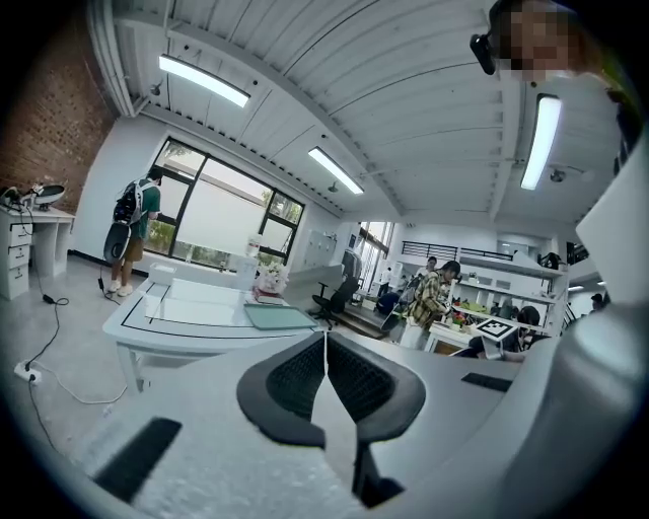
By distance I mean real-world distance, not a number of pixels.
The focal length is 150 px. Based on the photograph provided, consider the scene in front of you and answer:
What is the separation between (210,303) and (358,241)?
527.5 centimetres

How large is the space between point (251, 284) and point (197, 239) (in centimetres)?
149.1

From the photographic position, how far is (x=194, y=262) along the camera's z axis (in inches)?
103.34

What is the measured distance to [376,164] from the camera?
7.336 ft

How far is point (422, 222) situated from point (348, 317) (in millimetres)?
2699

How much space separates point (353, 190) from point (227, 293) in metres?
2.566

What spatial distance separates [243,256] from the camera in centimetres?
280.2

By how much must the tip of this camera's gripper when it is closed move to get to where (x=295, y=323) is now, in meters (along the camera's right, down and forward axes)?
(-0.141, 0.263, 0.580)

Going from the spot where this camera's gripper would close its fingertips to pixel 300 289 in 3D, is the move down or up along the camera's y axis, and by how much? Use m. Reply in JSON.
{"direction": "down", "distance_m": 0.618}

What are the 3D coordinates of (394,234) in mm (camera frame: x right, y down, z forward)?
(3067, -994, 6165)

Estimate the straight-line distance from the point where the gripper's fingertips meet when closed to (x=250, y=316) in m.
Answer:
0.618

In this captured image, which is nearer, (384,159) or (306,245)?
(384,159)

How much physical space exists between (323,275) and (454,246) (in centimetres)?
582.3

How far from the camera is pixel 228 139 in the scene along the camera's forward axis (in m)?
2.281

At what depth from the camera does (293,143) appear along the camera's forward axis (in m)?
2.250

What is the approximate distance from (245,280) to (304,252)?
4.756 feet

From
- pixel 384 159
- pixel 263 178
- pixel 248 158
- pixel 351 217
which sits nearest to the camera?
pixel 384 159

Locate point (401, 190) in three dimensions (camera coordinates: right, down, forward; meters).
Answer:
(1.537, -1.346, 2.696)

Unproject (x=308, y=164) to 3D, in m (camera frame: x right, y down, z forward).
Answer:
(-0.295, -1.876, 2.788)

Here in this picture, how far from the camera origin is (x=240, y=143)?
243.3 centimetres

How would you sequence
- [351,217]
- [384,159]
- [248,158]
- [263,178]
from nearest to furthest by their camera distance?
[384,159]
[248,158]
[263,178]
[351,217]

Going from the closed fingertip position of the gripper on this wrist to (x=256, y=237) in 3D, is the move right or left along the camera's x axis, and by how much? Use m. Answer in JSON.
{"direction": "left", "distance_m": 1.341}

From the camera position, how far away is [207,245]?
2.772 meters

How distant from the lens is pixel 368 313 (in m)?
3.504

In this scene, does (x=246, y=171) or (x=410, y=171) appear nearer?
(x=410, y=171)

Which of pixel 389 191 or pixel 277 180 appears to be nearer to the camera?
pixel 389 191

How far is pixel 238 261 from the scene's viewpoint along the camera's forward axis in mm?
3283
